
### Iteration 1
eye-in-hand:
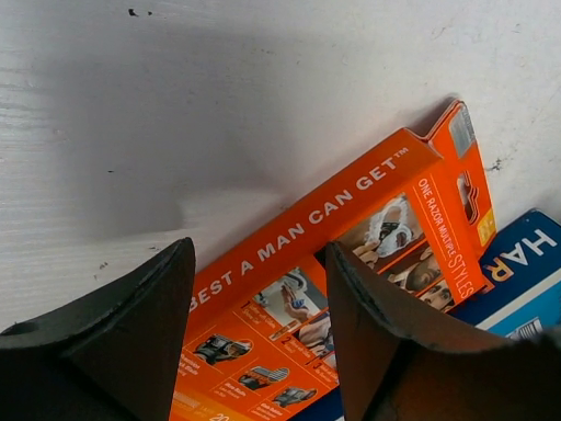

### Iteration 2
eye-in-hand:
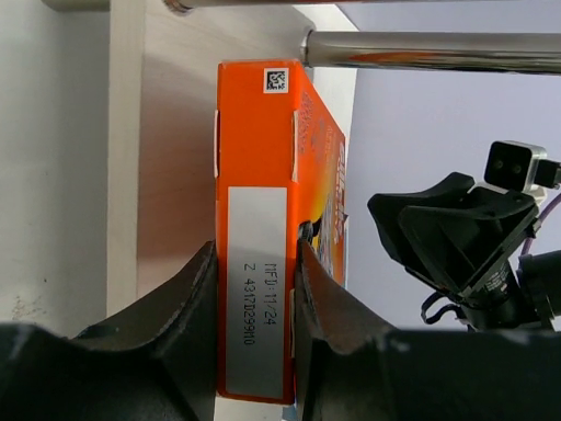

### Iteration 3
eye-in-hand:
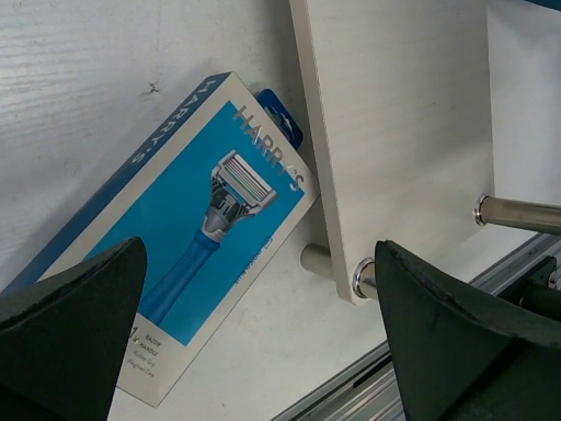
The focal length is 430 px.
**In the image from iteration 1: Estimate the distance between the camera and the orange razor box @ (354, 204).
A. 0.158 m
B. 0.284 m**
A

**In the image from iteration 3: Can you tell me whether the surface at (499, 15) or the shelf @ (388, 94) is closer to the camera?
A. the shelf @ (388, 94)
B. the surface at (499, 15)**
A

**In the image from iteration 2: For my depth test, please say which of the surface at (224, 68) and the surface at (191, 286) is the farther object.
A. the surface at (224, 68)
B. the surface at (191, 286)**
A

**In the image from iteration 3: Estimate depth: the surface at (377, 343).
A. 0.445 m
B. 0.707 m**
A

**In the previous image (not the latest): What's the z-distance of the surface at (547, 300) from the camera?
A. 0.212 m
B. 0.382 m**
B

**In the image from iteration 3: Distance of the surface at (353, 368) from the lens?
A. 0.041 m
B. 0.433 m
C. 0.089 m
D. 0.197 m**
B

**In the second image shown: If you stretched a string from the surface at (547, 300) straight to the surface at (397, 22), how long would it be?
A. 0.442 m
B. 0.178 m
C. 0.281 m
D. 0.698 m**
A

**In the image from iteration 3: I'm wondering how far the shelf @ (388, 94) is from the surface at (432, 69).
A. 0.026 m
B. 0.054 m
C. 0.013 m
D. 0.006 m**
B

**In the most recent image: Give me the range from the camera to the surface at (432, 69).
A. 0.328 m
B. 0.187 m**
A

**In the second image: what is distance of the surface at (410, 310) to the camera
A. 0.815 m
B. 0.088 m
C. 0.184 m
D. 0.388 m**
A

